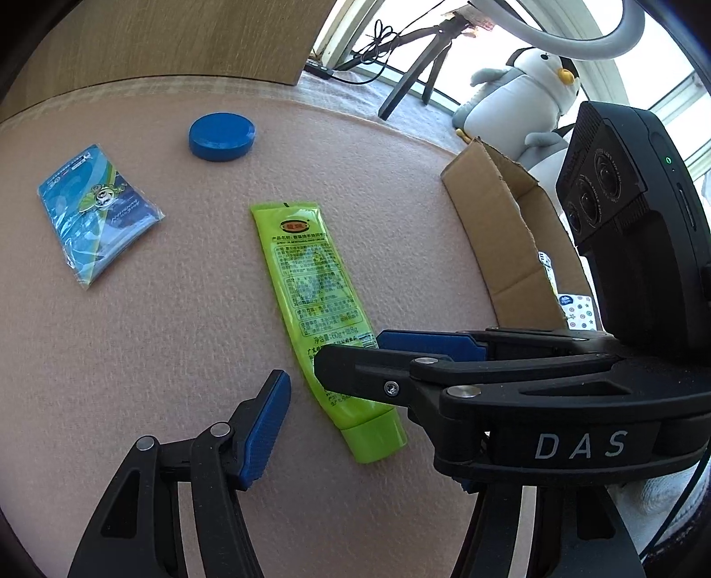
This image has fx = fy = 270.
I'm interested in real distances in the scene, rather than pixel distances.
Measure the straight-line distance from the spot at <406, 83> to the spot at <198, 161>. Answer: about 26.1cm
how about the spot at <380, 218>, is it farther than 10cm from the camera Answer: yes
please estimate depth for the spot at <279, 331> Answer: about 13.1cm
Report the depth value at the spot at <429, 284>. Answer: about 19.4cm
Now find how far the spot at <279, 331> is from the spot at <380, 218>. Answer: about 11.5cm
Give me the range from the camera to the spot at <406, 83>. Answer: about 24.9cm
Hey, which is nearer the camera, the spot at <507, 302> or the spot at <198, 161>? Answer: the spot at <198, 161>
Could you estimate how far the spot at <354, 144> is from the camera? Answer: about 22.3cm
